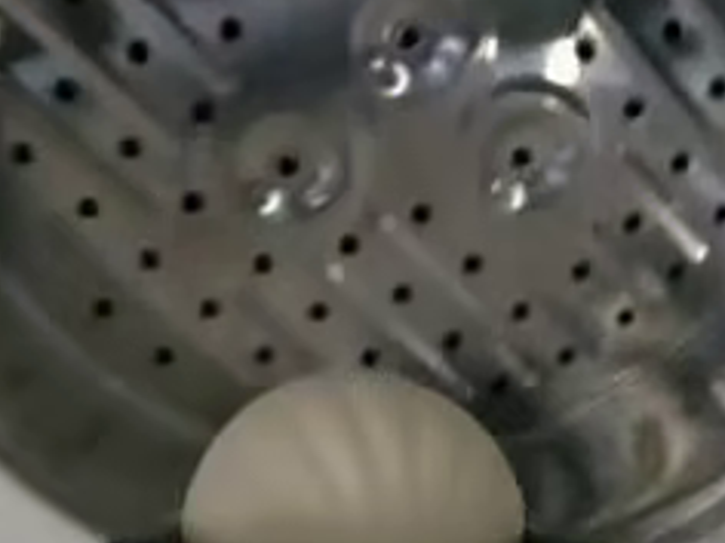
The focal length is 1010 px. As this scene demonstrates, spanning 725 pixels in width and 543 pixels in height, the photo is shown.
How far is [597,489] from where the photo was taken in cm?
27.8

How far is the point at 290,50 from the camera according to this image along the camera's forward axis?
0.279 m

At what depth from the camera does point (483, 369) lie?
312mm

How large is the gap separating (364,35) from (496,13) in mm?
37

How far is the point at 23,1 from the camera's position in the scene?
0.872 ft

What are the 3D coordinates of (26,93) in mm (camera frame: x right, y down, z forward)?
(-93, -49, 273)

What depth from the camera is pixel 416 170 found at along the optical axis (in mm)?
294

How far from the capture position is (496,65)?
28.6 cm

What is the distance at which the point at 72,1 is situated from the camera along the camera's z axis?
0.881ft

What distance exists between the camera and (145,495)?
0.907ft

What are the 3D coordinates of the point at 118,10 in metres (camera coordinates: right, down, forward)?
(-0.066, -0.070, 0.270)

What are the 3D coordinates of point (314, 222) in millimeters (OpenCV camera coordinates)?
(-14, -14, 296)

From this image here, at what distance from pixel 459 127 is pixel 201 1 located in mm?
80

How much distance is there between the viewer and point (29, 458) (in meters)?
0.264
